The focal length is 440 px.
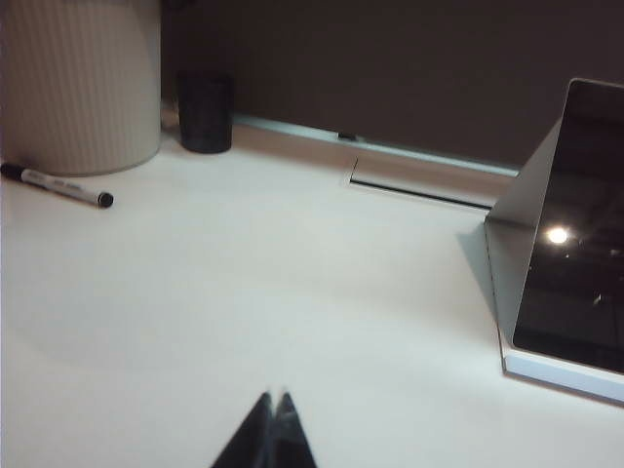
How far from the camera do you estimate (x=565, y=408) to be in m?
0.332

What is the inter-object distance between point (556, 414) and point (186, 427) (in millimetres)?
262

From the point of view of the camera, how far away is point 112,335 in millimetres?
342

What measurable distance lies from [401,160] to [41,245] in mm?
504

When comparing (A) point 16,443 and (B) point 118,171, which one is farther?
(B) point 118,171

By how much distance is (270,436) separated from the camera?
0.092m

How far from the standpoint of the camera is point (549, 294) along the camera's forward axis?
0.377m

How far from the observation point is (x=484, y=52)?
2.019 ft

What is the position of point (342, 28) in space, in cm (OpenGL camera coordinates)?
(3.2, 29.6, -63.8)

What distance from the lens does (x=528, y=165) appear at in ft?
1.433

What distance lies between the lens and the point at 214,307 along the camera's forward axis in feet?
1.249

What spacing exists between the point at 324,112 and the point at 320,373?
0.484m

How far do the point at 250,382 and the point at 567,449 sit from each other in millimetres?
223

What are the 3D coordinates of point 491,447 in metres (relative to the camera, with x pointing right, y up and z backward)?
(0.115, -0.142, -0.297)

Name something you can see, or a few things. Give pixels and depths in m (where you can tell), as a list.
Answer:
- pen [58,185]: 0.495 m
- mirror [575,253]
- white ribbed container [83,83]: 0.480 m

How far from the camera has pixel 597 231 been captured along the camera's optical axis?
372 millimetres

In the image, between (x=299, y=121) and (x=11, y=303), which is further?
(x=299, y=121)

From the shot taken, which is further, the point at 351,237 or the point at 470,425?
the point at 351,237
